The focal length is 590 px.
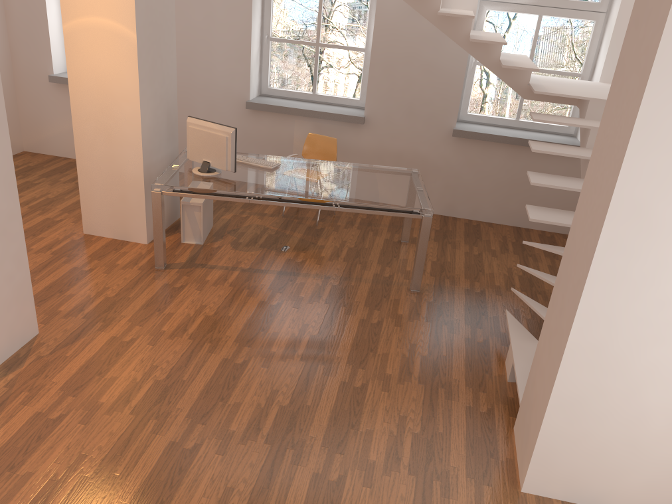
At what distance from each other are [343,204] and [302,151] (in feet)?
5.85

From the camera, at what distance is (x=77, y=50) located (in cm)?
472

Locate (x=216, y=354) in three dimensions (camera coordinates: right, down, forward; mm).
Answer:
(-802, 688, 3935)

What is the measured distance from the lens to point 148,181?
5.17 m

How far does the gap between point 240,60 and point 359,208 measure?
9.10ft

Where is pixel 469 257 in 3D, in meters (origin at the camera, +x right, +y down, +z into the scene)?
(1.30, 0.05, 5.73)

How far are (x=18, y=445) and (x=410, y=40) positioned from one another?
4960 mm

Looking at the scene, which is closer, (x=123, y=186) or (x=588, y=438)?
(x=588, y=438)

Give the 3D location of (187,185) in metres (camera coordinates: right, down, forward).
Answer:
(-1.18, -0.53, 4.67)

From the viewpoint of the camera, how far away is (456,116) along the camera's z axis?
6.23 metres

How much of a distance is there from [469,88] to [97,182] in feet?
12.9

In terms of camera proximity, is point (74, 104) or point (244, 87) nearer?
point (74, 104)

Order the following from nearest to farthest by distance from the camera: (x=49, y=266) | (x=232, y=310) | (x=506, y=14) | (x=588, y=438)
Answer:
(x=588, y=438) → (x=232, y=310) → (x=49, y=266) → (x=506, y=14)

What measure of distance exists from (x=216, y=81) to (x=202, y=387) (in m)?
4.07

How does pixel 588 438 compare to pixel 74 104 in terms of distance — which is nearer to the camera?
pixel 588 438

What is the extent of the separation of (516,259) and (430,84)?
6.62 feet

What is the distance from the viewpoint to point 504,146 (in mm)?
6263

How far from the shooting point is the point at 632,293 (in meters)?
2.55

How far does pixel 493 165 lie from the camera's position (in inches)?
251

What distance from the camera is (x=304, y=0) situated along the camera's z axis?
26.4 ft

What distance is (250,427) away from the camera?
3.35 metres

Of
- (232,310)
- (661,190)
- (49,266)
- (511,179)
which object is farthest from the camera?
(511,179)

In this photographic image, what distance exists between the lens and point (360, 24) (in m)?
8.03
